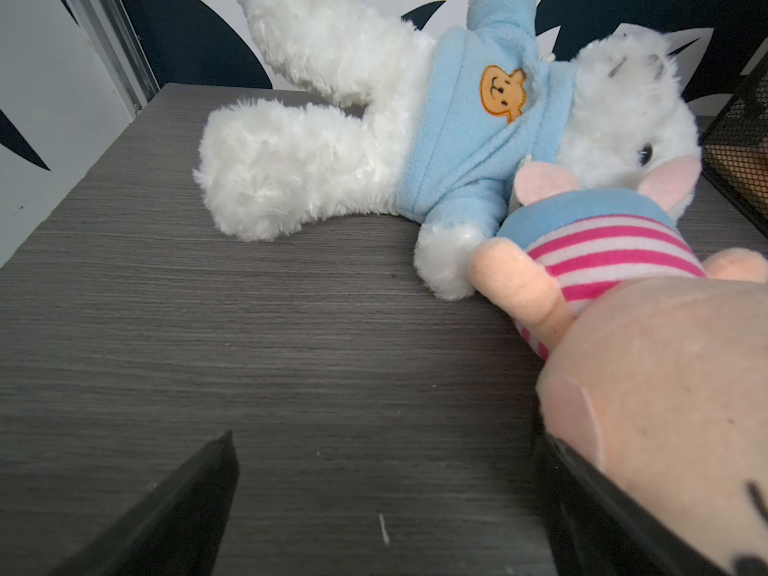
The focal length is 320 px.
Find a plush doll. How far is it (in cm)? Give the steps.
Pixel: (471, 104)
Edge pixels: (199, 149), (699, 149)
Size in pixels = 699 − 199 = 500 px
True size ≈ 26.6 cm
Depth = focal length × true size ÷ size in pixels = 320 × 26.6 ÷ 500 = 17.0 cm
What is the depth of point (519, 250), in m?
0.135
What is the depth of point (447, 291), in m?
0.176
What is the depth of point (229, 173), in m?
0.148
